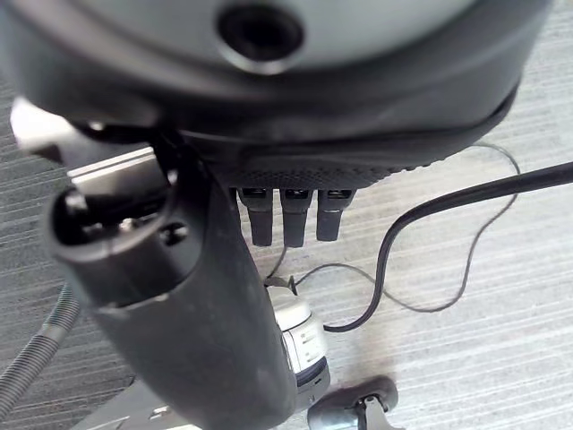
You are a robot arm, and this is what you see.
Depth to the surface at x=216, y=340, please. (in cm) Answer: 6.7 cm
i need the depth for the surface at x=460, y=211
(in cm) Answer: 61.4 cm
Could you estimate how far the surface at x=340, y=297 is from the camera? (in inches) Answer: 24.4 in
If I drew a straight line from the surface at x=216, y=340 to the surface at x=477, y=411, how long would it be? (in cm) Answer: 79.3 cm
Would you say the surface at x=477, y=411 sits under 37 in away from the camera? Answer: yes
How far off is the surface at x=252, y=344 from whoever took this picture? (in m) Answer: 0.078 m
